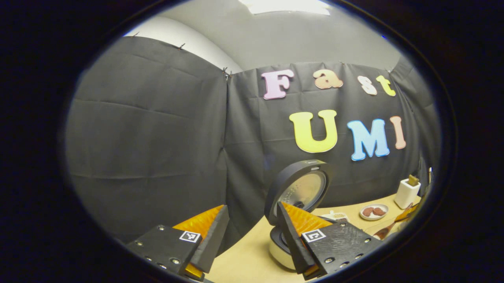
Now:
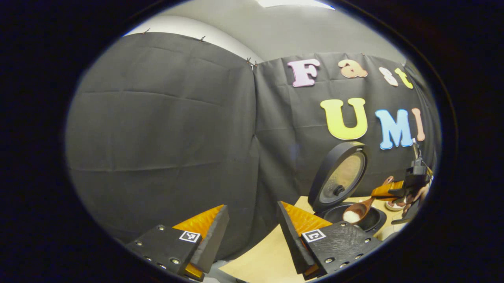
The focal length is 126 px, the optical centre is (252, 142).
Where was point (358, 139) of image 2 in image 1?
[326, 152]
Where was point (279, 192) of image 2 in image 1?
[248, 203]
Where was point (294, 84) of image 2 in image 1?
[265, 96]
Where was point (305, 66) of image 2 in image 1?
[279, 77]
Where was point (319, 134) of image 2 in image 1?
[286, 147]
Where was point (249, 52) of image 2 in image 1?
[228, 61]
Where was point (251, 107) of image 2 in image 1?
[220, 120]
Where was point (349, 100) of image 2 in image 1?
[320, 113]
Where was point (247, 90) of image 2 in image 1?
[218, 102]
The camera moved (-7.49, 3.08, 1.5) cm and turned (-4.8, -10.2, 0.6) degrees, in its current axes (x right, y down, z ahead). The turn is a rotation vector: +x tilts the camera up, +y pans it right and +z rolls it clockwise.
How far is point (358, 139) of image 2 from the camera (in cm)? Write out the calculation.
Same point in image 1: (326, 152)
Lens distortion: too large to triangulate
Depth ≈ 61.2 cm
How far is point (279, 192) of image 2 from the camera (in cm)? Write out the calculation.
Same point in image 1: (248, 203)
Lens distortion: too large to triangulate
Depth ≈ 90.3 cm
